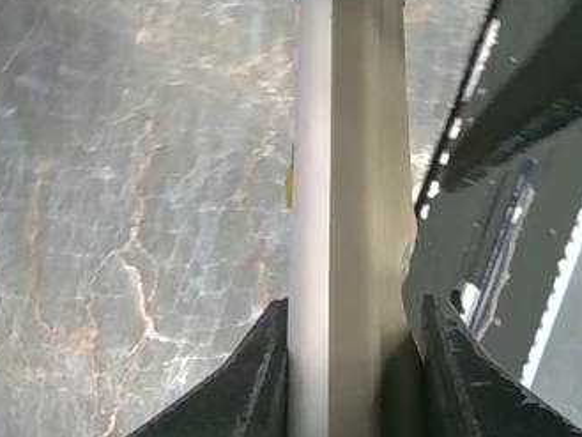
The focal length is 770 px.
**Question:** Depth to pixel [76, 398], please. Reply in plain English.
**Answer:** Measured from the camera, pixel [76, 398] is 314 millimeters away.

**Question:** What depth does the camera see pixel [213, 301] at? Reply in plain English.
**Answer:** Pixel [213, 301] sits 338 millimeters from the camera.

**Question:** Tell me how far into the scene pixel [512, 2] sits, measured from the camera. Reply in plain English.
**Answer:** Pixel [512, 2] is at a depth of 396 millimeters.

**Question:** From the camera's point of view, is pixel [292, 39] or pixel [29, 176] farther away? Reply in plain English.
**Answer:** In terms of distance to the camera, between pixel [29, 176] and pixel [292, 39] the larger belongs to pixel [292, 39].

